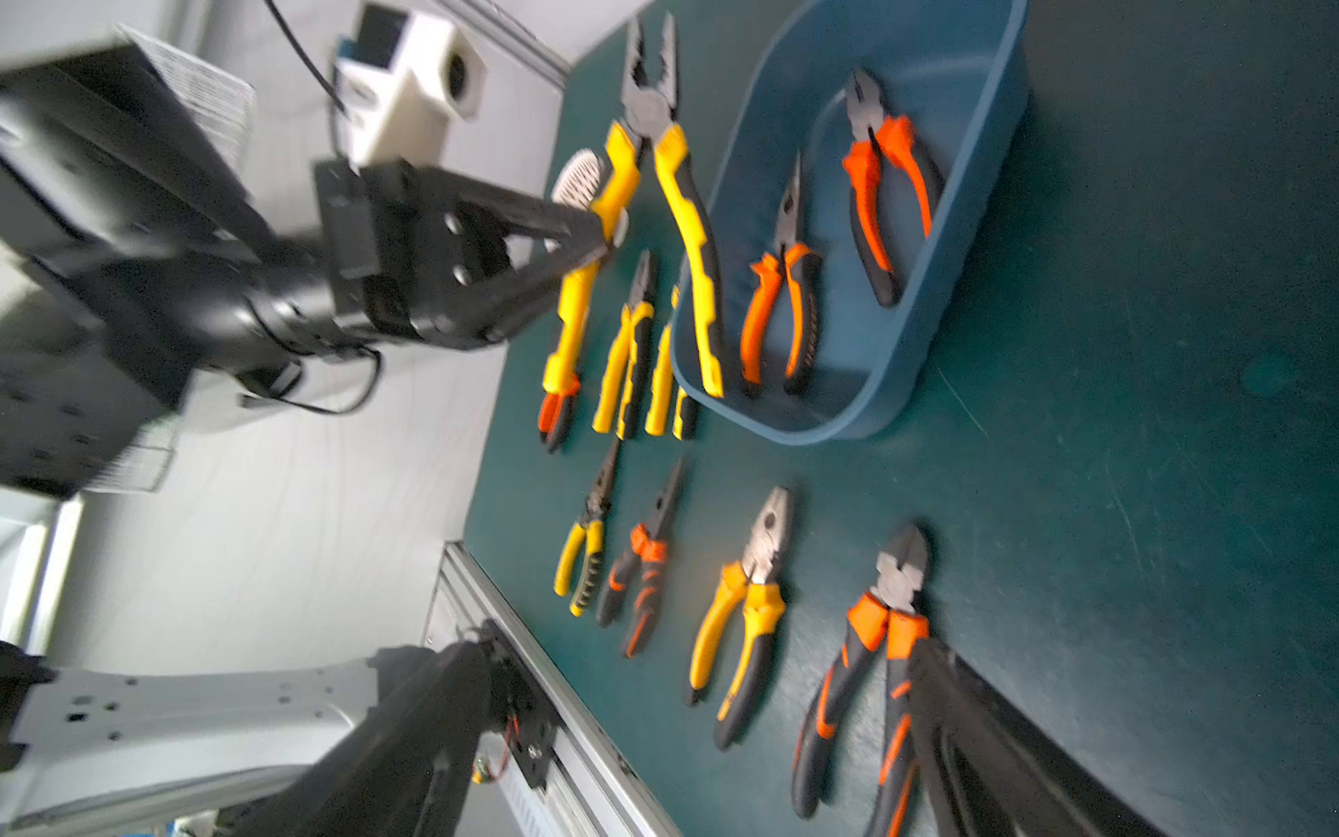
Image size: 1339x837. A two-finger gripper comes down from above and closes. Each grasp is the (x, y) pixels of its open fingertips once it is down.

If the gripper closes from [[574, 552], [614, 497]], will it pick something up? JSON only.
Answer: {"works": false, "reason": "finger_hits_object"}

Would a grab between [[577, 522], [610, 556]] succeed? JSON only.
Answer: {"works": true}

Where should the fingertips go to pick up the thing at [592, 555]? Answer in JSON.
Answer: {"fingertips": [[575, 513], [614, 556]]}

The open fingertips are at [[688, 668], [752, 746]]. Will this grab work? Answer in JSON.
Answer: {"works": false, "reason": "off_balance"}

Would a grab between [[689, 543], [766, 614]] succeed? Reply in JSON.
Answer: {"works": false, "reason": "finger_hits_object"}

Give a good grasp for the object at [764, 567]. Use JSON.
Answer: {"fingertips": [[699, 626], [792, 605]]}

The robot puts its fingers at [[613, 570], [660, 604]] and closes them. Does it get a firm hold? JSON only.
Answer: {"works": true}

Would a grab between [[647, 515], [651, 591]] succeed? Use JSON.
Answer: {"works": false, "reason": "finger_hits_object"}

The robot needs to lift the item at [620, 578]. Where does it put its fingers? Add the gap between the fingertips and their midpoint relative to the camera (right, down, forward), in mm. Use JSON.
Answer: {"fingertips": [[616, 539], [676, 591]], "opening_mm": 88, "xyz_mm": [-34, 122, 396]}

